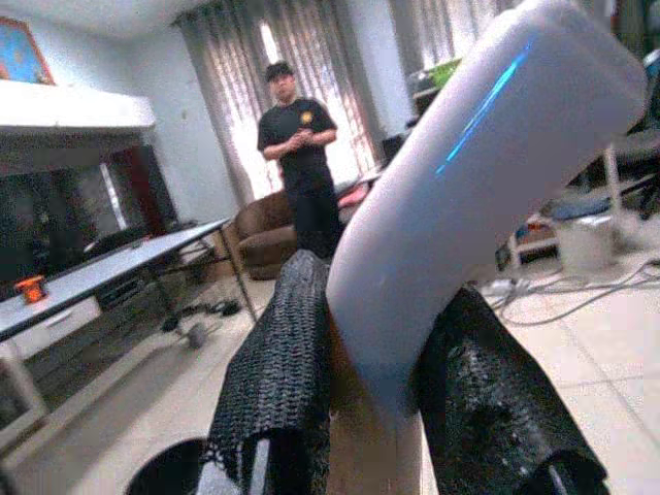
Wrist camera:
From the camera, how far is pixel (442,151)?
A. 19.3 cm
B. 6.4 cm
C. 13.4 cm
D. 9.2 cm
B
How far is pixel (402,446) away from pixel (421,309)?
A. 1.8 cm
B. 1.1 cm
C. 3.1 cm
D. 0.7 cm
C
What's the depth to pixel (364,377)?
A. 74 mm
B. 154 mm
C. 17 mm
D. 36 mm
A
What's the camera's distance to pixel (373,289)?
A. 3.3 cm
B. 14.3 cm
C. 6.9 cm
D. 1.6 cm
C
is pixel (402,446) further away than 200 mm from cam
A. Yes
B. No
B
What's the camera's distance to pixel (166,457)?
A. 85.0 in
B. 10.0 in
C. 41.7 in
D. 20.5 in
C
